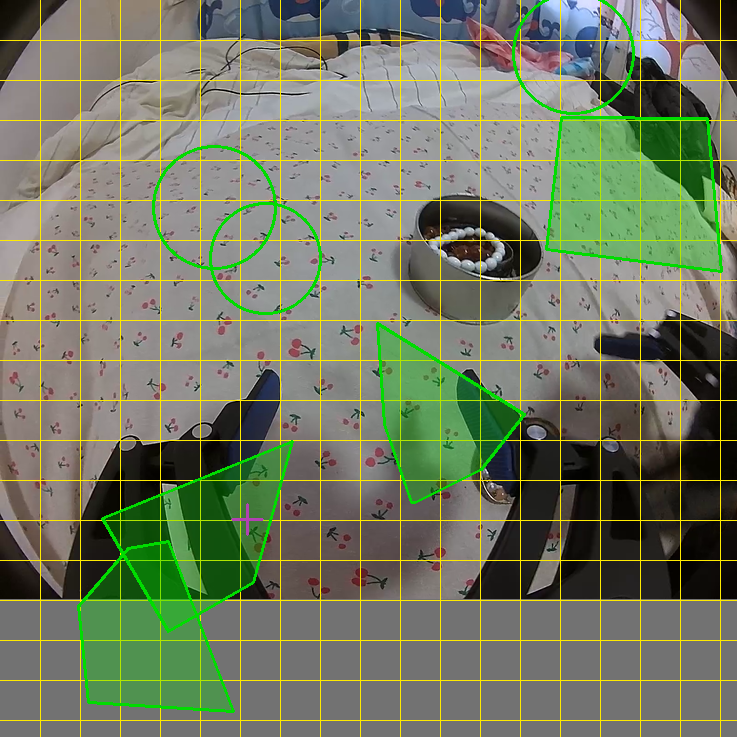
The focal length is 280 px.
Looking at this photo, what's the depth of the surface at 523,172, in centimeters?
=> The surface at 523,172 sits about 30.3 cm away.
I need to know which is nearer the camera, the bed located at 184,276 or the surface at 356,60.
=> The bed located at 184,276 is nearer the lens.
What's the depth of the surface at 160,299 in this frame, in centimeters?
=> It's 19.8 cm away.
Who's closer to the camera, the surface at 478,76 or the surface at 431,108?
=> the surface at 431,108
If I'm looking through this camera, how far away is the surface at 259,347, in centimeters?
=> The surface at 259,347 sits about 18.3 cm away.
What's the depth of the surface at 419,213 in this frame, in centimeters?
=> It's roughly 19.8 cm from the lens.
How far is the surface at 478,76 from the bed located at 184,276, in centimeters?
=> Roughly 72.3 cm in a straight line.
